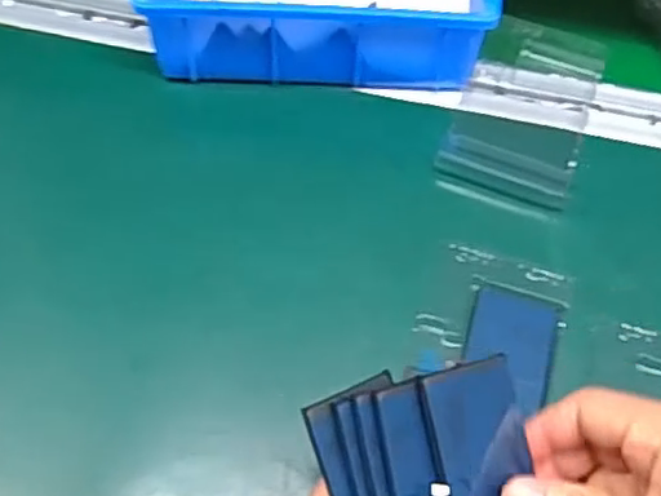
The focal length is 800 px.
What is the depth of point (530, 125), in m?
0.46
